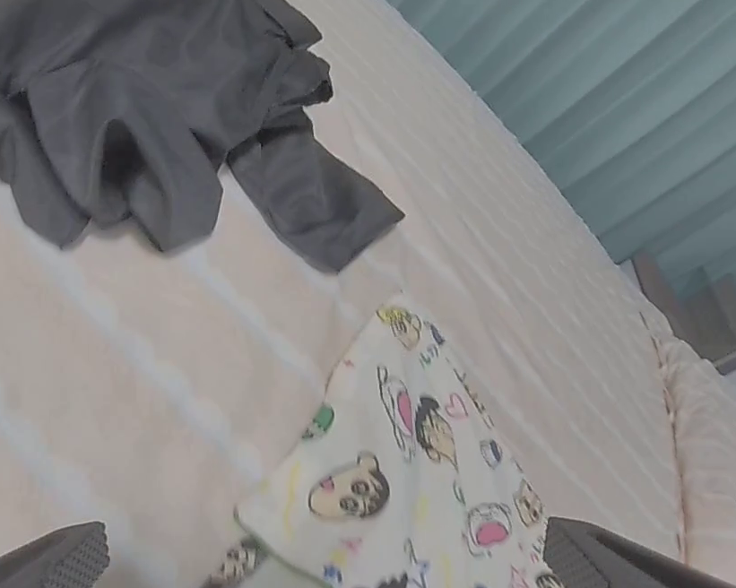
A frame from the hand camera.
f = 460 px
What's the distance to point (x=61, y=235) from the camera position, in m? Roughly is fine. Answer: 0.23 m
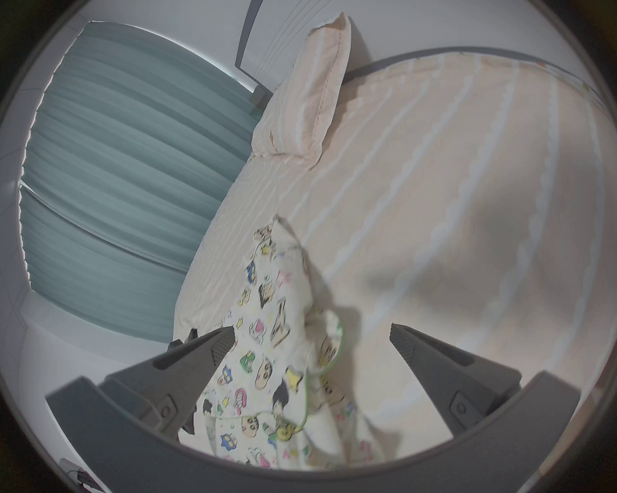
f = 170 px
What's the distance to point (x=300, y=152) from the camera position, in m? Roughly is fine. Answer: 0.37 m
